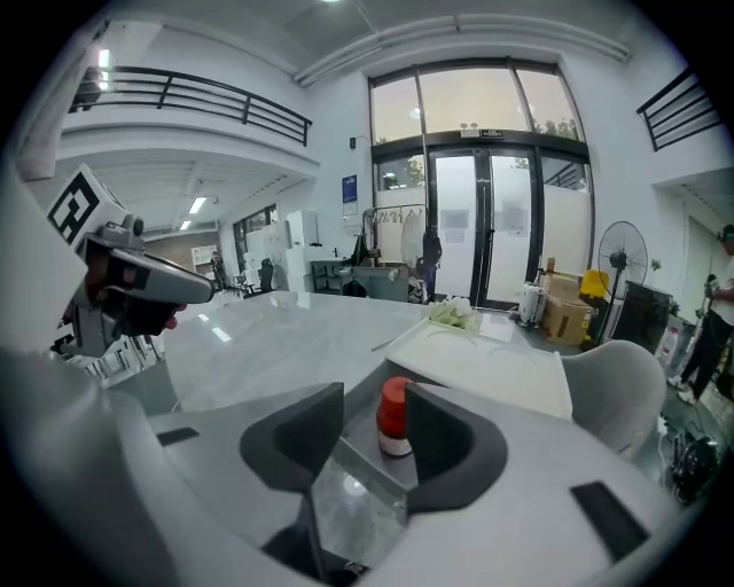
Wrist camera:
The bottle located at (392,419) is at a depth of 0.13 m.
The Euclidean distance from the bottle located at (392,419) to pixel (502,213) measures 2.99 m.
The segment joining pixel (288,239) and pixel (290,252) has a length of 0.34 m.
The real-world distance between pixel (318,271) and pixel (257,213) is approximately 3.13 m.
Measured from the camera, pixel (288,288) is 3.41 m away.
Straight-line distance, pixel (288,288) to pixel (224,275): 3.96 m.
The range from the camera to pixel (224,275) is 5.12 m.
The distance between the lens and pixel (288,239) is 3.12 m.
